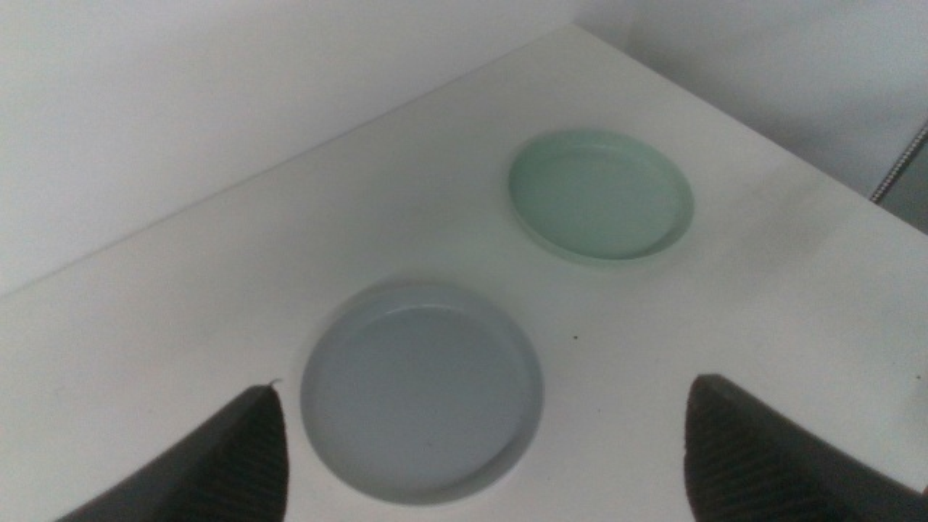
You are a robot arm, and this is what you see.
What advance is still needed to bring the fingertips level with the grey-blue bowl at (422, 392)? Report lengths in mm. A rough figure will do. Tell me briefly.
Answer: Roughly 362 millimeters ahead of the tips.
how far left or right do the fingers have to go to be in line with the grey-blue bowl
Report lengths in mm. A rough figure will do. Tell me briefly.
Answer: Something like 37 millimeters left.
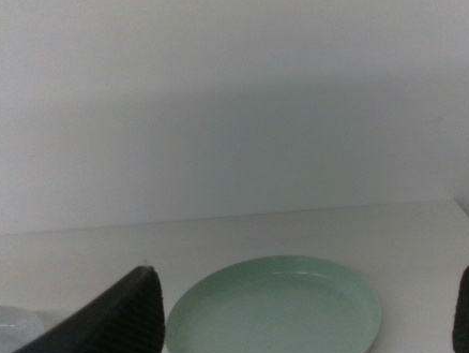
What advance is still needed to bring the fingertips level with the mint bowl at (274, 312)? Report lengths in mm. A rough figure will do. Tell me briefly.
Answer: Roughly 281 millimeters ahead of the tips.
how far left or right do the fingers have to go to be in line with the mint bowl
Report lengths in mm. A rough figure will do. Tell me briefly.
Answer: Something like 17 millimeters left.
